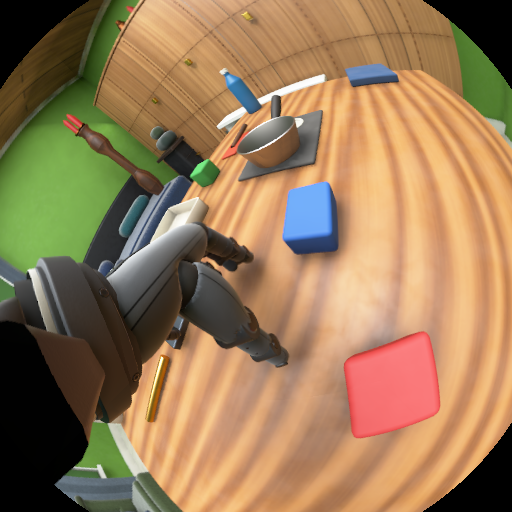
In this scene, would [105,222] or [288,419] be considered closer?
[288,419]

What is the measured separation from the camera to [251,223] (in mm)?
265

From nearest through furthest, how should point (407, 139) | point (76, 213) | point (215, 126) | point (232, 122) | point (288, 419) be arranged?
point (288, 419) → point (407, 139) → point (232, 122) → point (215, 126) → point (76, 213)

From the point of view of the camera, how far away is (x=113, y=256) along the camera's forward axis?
177.4cm

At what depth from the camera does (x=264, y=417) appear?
0.130 m

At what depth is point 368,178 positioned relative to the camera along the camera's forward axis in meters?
0.184

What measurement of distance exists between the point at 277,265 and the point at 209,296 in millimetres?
131

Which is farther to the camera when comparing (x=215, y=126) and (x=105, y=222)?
(x=105, y=222)

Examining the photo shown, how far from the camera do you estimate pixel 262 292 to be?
202 millimetres

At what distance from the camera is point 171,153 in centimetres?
153.8

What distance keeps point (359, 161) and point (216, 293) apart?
0.248 metres

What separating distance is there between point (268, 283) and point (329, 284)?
0.224 ft

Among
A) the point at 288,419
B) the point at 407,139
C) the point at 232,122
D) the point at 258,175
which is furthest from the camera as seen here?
the point at 232,122

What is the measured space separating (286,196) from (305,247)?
0.349 ft

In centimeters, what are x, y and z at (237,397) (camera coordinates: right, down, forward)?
(-2.0, 15.1, 15.5)

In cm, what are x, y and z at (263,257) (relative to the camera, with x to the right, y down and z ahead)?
(0.9, 0.2, 22.4)

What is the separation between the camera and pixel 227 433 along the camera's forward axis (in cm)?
13.6

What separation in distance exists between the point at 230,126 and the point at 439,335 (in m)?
1.533

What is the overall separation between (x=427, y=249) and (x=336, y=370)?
0.136 metres

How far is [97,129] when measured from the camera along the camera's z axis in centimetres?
137.9

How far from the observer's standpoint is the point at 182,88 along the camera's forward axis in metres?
0.961

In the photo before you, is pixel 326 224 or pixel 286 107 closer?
pixel 326 224

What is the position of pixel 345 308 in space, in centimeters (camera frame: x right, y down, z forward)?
(7.9, 4.6, 14.4)
